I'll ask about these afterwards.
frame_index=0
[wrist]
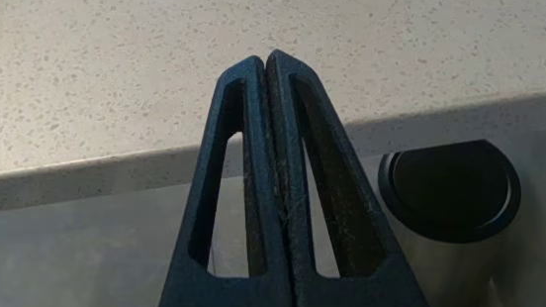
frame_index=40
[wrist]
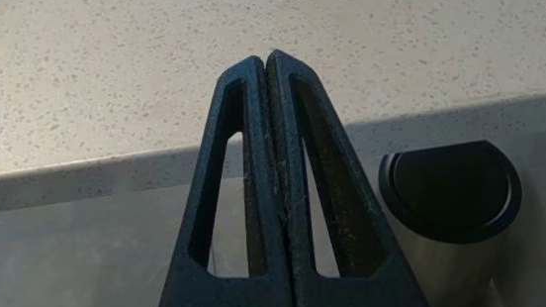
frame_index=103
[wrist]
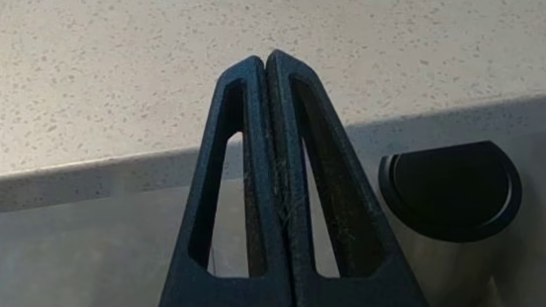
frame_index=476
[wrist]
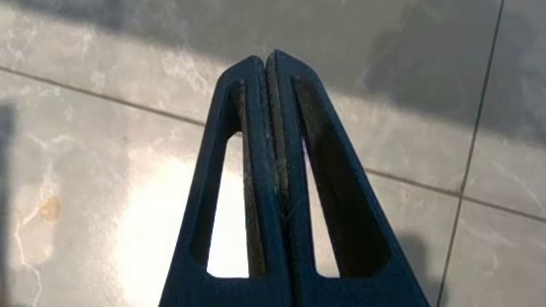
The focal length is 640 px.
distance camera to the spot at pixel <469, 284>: 25.2 in
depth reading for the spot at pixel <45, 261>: 25.5 in
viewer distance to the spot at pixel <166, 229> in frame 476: 25.7 in
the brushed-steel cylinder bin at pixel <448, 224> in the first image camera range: 35.8 in
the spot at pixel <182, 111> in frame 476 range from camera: 26.4 in
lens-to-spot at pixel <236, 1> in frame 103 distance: 16.9 in
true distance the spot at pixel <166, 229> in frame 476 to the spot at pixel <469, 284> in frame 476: 11.9 in
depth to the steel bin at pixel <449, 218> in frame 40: 36.0 in
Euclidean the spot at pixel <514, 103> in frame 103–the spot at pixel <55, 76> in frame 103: 11.0 in
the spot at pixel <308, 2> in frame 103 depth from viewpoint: 16.8 in
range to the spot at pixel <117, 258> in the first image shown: 47.3 in
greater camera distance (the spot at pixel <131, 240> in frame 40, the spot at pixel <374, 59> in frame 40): the spot at pixel <131, 240> in frame 40
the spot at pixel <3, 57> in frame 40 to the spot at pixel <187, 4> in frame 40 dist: 5.2 in
